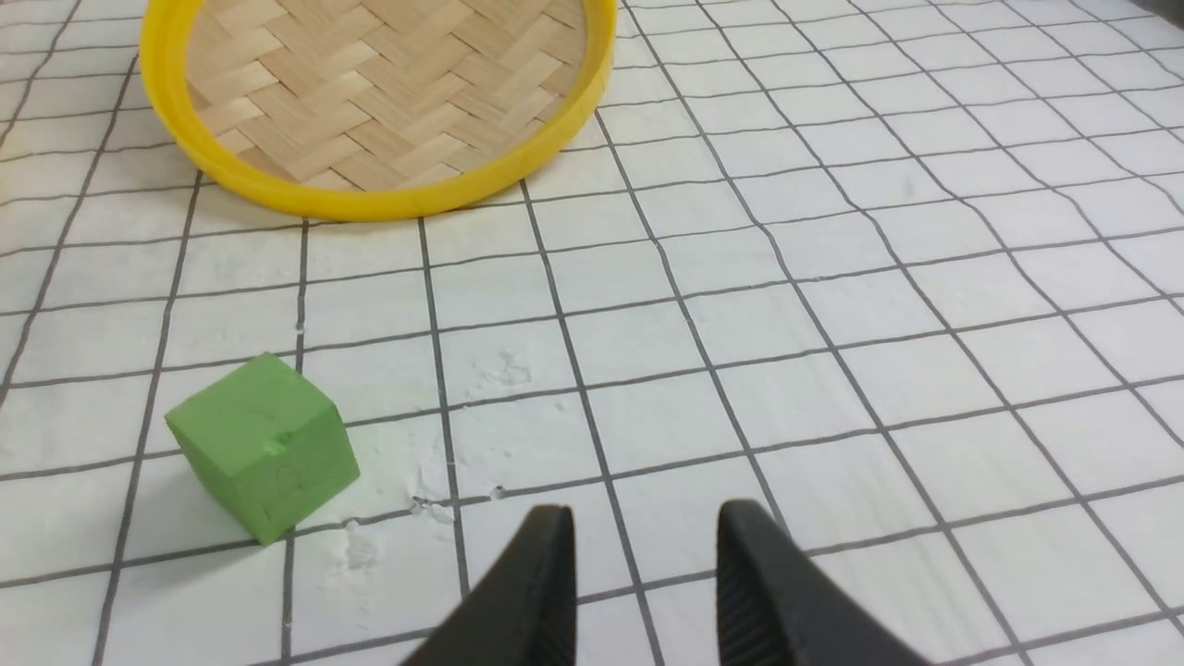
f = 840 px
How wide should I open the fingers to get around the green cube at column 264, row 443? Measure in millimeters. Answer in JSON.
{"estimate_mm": 47}
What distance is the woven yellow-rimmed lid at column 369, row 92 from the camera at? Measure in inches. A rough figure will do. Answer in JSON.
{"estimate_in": 16}
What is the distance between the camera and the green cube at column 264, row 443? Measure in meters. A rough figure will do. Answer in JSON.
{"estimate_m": 0.23}
